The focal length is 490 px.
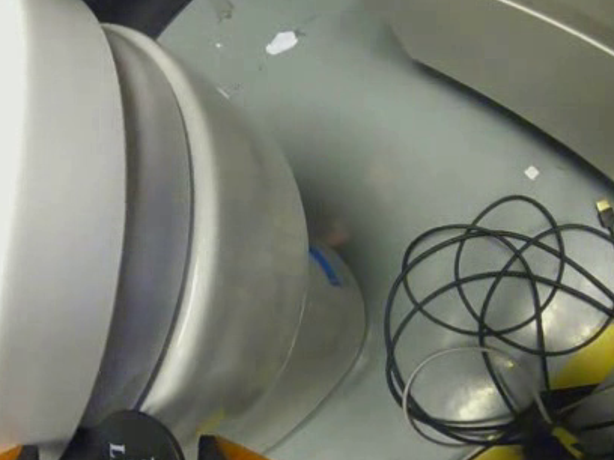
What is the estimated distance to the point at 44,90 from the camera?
4.47 inches

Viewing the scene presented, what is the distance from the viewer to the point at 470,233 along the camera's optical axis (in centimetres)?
44.1

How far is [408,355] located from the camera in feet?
1.437

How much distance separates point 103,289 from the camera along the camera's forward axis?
113 mm

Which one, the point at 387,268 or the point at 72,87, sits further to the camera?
the point at 387,268

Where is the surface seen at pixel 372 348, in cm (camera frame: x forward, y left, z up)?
(45.7, -6.8, -12.4)

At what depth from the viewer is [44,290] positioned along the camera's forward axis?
0.339ft

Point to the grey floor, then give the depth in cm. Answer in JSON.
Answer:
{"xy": [416, 104], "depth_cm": 50.4}

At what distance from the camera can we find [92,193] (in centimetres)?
11.4

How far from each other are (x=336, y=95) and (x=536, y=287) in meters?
0.316

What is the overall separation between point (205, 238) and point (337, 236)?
0.370m

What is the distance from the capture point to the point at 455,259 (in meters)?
0.442

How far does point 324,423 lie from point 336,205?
248 millimetres

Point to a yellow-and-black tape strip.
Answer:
(589,360)

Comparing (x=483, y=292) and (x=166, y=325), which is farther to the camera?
(x=483, y=292)

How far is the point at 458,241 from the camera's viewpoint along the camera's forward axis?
445mm

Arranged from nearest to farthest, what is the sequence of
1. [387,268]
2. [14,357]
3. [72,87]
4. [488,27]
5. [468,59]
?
[14,357] → [72,87] → [488,27] → [468,59] → [387,268]

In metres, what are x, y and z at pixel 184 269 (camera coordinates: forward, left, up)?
(0.140, 0.035, -0.013)

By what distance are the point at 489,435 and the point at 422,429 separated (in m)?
0.067
